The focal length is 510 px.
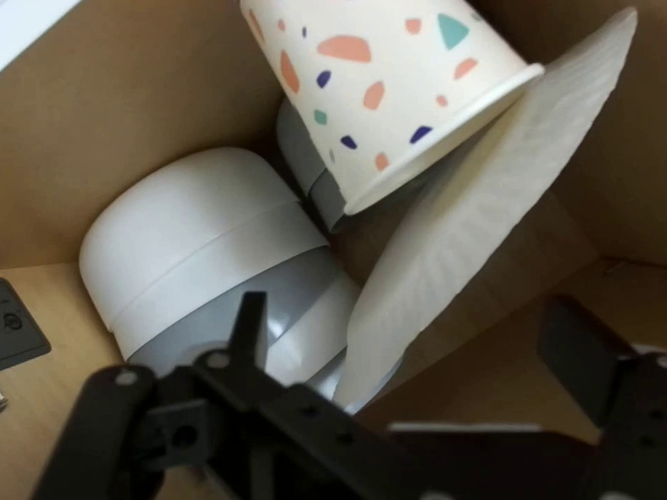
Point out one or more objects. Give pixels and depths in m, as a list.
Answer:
- patterned cup (393, 91): 0.161 m

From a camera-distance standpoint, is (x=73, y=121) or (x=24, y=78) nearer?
(x=24, y=78)

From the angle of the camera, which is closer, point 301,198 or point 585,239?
point 301,198

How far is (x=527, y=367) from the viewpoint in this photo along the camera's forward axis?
1.164 ft

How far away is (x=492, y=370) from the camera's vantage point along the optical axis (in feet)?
1.268

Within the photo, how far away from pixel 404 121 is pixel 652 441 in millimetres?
107

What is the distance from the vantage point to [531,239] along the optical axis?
0.468 metres

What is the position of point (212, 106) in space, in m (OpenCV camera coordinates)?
(-0.075, -0.089, 0.313)

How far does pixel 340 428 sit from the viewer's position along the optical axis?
0.086 m

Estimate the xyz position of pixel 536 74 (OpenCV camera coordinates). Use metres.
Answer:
(0.066, -0.058, 0.171)

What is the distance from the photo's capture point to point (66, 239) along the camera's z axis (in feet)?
1.141

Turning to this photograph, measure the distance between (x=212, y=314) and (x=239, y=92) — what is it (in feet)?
0.462

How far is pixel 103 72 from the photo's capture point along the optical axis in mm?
218

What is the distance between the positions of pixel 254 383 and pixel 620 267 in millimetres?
380

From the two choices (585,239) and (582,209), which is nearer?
(582,209)

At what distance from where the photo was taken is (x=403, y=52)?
0.531 ft

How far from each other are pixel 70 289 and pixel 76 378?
7.8 cm

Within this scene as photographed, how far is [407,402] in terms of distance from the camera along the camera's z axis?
1.448 ft
